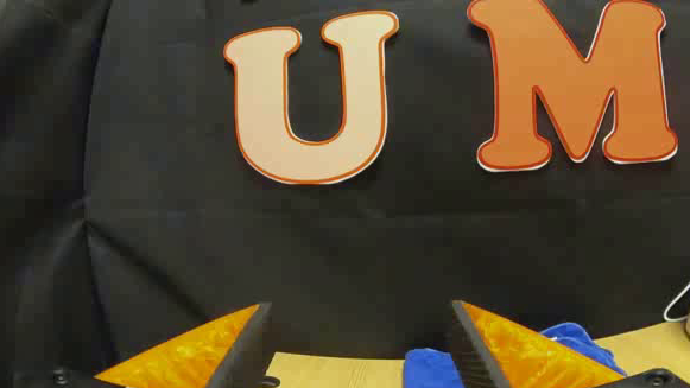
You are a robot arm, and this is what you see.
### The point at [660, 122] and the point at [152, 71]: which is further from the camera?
I think the point at [152, 71].

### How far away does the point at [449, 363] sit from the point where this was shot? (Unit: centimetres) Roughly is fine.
Approximately 58 centimetres.

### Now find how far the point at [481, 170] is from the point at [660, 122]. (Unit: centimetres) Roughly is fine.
I'd say 33 centimetres.

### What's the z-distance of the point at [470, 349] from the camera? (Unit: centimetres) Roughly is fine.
The camera is 12 centimetres from the point at [470, 349].

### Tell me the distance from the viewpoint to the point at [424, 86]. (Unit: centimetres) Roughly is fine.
56 centimetres from the camera.

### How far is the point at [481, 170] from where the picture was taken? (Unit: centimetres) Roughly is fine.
The depth is 55 centimetres.

